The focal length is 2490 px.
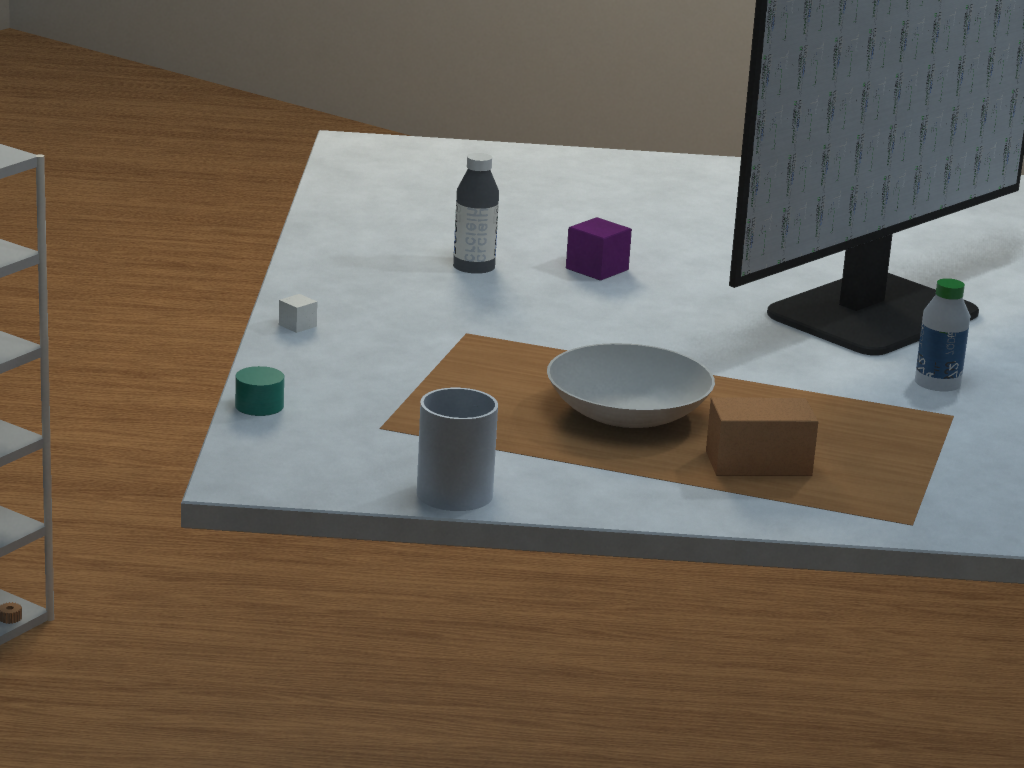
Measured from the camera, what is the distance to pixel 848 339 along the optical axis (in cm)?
282.4

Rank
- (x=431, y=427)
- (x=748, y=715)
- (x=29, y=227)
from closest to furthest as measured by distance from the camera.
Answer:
(x=431, y=427)
(x=748, y=715)
(x=29, y=227)

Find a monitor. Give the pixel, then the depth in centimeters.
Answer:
[871,148], 280.5 centimeters

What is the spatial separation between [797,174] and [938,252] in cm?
48.0

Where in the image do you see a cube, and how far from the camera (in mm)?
[298, 313], 2772 mm

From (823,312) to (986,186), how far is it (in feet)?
0.93

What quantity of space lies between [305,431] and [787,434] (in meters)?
0.49

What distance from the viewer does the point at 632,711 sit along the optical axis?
356.3cm

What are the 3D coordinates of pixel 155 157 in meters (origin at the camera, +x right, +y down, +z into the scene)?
(-0.821, -0.521, 5.721)

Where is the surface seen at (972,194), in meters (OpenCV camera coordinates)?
(0.554, -0.228, 2.990)

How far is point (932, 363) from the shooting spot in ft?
8.91

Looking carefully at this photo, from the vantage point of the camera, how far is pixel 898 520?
242.2 centimetres

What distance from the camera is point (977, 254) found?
313.9cm

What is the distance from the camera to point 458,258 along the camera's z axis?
2.98m

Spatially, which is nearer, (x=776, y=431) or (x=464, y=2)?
(x=776, y=431)

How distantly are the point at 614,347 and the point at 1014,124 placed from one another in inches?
25.68

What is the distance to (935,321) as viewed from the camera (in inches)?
106.24

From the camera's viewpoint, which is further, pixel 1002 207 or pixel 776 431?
pixel 1002 207

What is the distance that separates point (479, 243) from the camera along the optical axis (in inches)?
116.78
